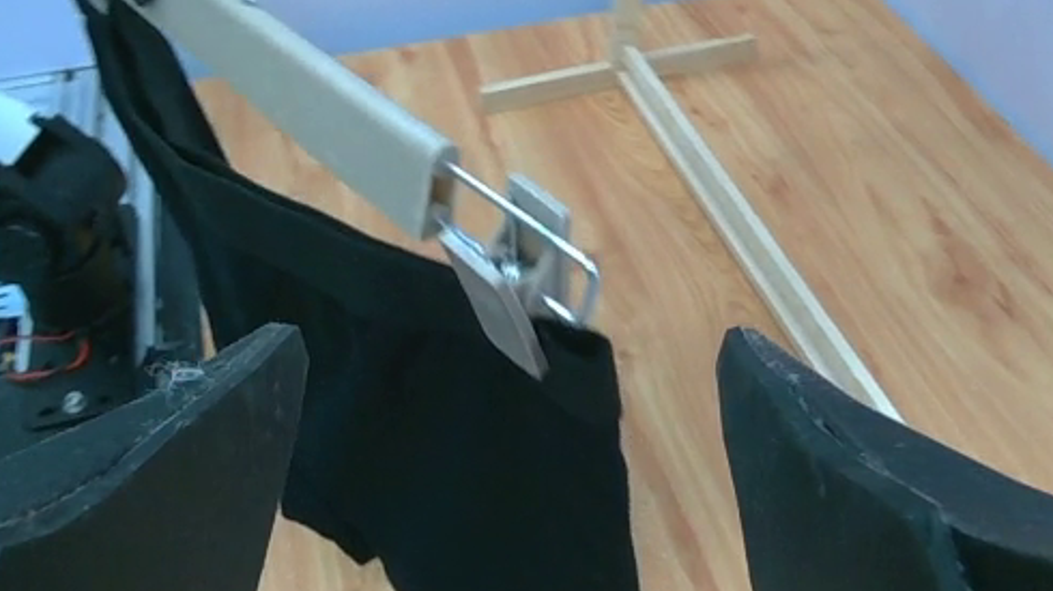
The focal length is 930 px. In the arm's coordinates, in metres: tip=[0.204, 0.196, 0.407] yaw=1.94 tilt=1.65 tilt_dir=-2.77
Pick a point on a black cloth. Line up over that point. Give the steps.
Black cloth: at (458, 463)
Where the gripper would land: below the picture
Gap right in the picture ≈ -0.019 m
Gap up in the picture ≈ 0.067 m
Picture right, in the arm's axes = (cos(yaw), sin(yaw)) = (cos(1.94), sin(1.94)) = (-0.361, 0.933)
Picture up, in the arm's axes = (-sin(yaw), cos(yaw)) = (-0.933, -0.361)
Move = gap right · picture right + gap up · picture up = -0.019 · (-0.361, 0.933) + 0.067 · (-0.933, -0.361) = (-0.056, -0.042) m
New position = tip + move = (0.204, 0.196) + (-0.056, -0.042) = (0.148, 0.154) m
Distance to move = √((-0.056)² + (-0.042)²) = 0.070 m
Already lined up (within 0.02 m)? 0.070 ≥ 0.02, so no
